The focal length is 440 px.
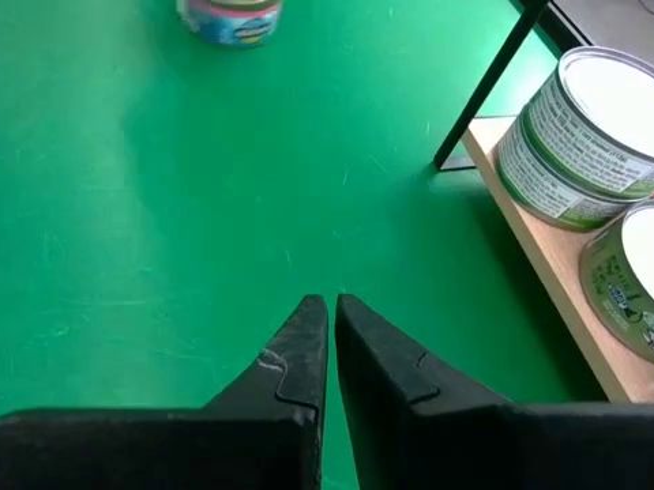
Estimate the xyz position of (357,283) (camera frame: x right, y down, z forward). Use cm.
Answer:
(1.8, 2.3, 27.3)

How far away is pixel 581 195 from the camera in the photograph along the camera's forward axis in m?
0.246

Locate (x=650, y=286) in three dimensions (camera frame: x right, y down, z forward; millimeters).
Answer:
(151, 19, 217)

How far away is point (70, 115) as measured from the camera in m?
0.286

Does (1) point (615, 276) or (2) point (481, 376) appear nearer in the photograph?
(1) point (615, 276)

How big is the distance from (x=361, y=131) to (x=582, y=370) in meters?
0.216

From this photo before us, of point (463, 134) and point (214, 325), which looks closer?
point (214, 325)

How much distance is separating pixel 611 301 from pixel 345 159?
0.181 meters

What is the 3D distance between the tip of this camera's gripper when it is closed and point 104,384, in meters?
0.159

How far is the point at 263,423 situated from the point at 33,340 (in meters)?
0.230

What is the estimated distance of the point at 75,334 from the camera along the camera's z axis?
219 millimetres

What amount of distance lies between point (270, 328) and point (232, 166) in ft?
0.381

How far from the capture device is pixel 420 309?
27.4 cm

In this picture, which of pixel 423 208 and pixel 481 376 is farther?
pixel 423 208

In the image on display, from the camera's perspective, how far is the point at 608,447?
0.038 m

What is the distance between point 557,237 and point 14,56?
0.383 meters

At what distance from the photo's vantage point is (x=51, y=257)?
0.235 meters

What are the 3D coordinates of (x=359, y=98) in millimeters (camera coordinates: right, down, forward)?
(25, -118, 359)

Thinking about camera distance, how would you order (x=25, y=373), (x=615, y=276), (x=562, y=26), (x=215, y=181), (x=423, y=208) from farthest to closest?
(x=562, y=26)
(x=423, y=208)
(x=215, y=181)
(x=615, y=276)
(x=25, y=373)

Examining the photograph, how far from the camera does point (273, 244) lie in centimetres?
27.3

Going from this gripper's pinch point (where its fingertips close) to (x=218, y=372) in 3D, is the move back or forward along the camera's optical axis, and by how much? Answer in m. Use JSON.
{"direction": "forward", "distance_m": 0.117}

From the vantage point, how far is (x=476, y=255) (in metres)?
0.304

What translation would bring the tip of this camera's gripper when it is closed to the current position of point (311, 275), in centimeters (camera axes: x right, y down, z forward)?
(-1.3, 0.1, 15.8)

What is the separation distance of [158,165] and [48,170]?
2.60 inches

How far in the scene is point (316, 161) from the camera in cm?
31.5

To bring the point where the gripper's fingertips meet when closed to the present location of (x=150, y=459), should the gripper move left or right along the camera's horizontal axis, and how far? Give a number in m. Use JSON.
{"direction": "left", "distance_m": 0.017}

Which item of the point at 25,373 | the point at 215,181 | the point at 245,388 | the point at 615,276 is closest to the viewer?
the point at 245,388
